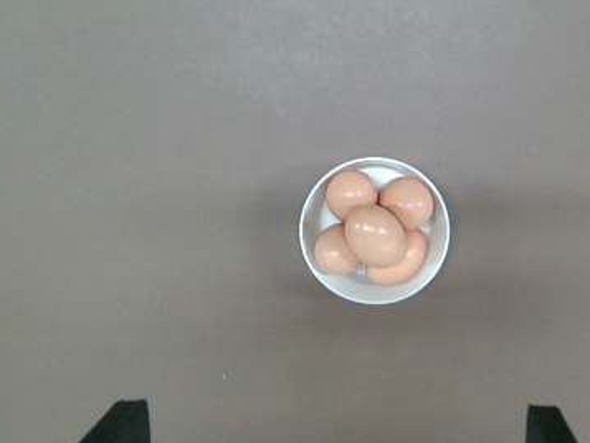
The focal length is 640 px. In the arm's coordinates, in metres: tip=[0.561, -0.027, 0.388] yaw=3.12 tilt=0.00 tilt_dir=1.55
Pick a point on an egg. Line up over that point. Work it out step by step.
Egg: pixel (375, 237)
Spot straight below the gripper: (367, 214)
Error right in the image ~ 0.006 m
Error up in the image ~ -0.017 m
Image right, in the arm's axes = (cos(yaw), sin(yaw)) = (cos(3.12), sin(3.12)) = (-1.000, 0.022)
Image up, in the arm's axes = (-sin(yaw), cos(yaw)) = (-0.022, -1.000)
Move = error right * image right + error up * image up = 0.006 * (-1.000, 0.022) + (-0.017) * (-0.022, -1.000) = (-0.006, 0.017) m
Target = tip + move = (0.561, -0.027) + (-0.006, 0.017) = (0.555, -0.010) m
Length of the move = sqrt((-0.006)**2 + 0.017**2) = 0.018 m
Lined up already (within 0.02 m)? 0.018 < 0.02, so yes
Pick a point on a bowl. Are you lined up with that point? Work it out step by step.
Bowl: pixel (354, 286)
Spot straight below the gripper: (367, 214)
Error right in the image ~ -0.012 m
Error up in the image ~ -0.062 m
Image right, in the arm's axes = (cos(yaw), sin(yaw)) = (cos(3.12), sin(3.12)) = (-1.000, 0.022)
Image up, in the arm's axes = (-sin(yaw), cos(yaw)) = (-0.022, -1.000)
Move = error right * image right + error up * image up = -0.012 * (-1.000, 0.022) + (-0.062) * (-0.022, -1.000) = (0.013, 0.062) m
Target = tip + move = (0.561, -0.027) + (0.013, 0.062) = (0.574, 0.035) m
Length of the move = sqrt(0.013**2 + 0.062**2) = 0.063 m
Lined up (within 0.02 m)? 0.063 >= 0.02, so no
